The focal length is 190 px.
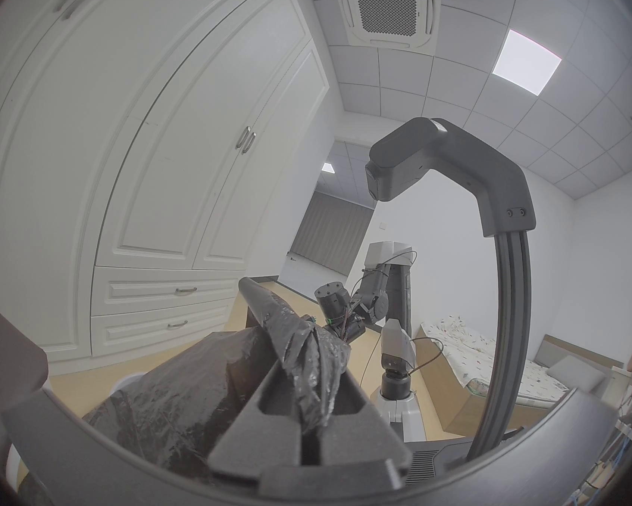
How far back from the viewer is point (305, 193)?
8.940 feet

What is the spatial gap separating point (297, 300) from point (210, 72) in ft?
7.806

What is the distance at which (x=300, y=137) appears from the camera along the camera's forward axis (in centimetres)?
104.6

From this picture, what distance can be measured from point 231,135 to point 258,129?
0.531ft

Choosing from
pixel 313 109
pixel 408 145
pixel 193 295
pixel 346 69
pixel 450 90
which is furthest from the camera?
pixel 346 69

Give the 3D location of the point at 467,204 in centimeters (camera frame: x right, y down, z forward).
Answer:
(195.2, -59.7, 205.6)

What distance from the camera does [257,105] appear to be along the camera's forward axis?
674mm

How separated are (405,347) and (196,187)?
84.6 cm

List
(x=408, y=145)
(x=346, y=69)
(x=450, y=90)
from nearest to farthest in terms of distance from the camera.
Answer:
(x=408, y=145) < (x=450, y=90) < (x=346, y=69)

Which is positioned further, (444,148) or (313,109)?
(313,109)

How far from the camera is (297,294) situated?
2.690 meters

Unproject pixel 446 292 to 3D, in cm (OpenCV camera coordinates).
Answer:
(159.6, 50.7, 209.6)

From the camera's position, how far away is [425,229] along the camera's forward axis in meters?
2.215

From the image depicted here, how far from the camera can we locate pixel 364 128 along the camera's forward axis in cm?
253.2

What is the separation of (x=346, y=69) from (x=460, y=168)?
269.6 cm

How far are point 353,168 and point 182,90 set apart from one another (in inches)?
180.44

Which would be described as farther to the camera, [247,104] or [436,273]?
[436,273]

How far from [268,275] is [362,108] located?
287.0 cm

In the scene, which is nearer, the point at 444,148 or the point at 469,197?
the point at 444,148

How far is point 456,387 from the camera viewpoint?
3.009 feet

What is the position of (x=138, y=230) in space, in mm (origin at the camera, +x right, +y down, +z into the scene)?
(-562, -64, 470)

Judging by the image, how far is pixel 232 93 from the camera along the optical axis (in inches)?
21.40

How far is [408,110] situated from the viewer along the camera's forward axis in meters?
2.100
